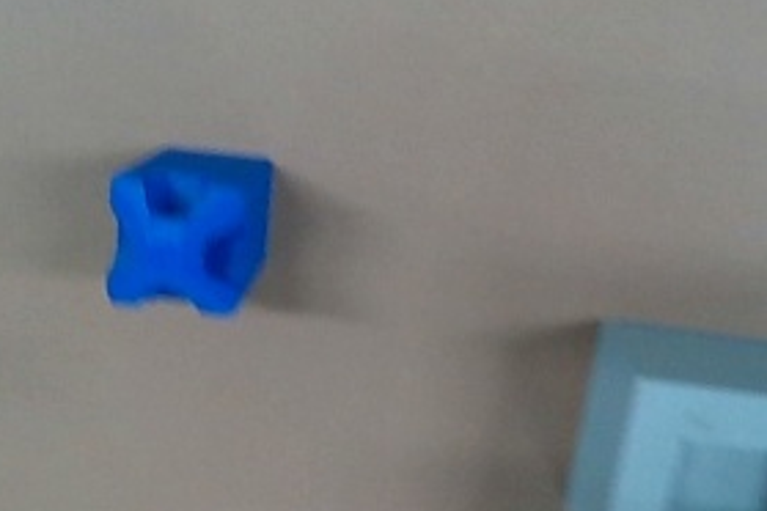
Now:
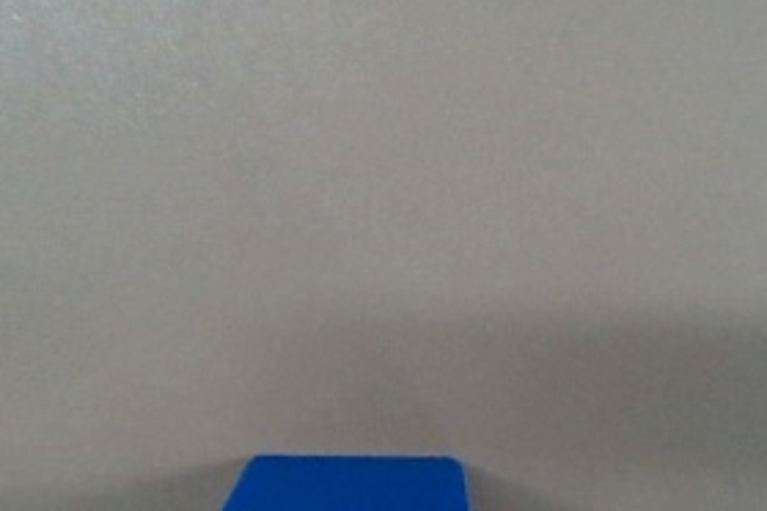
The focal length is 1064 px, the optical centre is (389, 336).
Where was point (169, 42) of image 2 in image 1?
out of view
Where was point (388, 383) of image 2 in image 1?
[234, 117]
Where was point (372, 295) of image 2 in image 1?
[228, 70]
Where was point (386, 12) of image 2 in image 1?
out of view
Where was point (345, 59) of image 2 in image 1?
out of view
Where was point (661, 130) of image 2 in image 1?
out of view
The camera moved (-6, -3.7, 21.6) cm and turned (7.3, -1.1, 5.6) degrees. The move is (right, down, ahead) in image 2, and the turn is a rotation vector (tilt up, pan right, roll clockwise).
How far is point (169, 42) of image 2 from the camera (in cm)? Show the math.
Same point in image 1: out of view, so can't triangulate
Depth by eye ≈ 21.2 cm
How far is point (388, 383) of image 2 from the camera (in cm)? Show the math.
Same point in image 1: (234, 117)
Lens distortion: small
With the camera's turn undone = (234, 117) rotated by (-7.3, 1.1, -5.6) degrees = (244, 270)
Parallax in x = 244 − 388 = -144 px
Pixels from centre = 244 − 389 = -145 px
Depth = (focal length × move right − pixels from centre × move ahead) / parallax = (1064 × (-6) − (-145) × 21.6) / (-144) = (-6384 − (-3132)) / (-144) = -3252 / (-144) = 22.6 cm
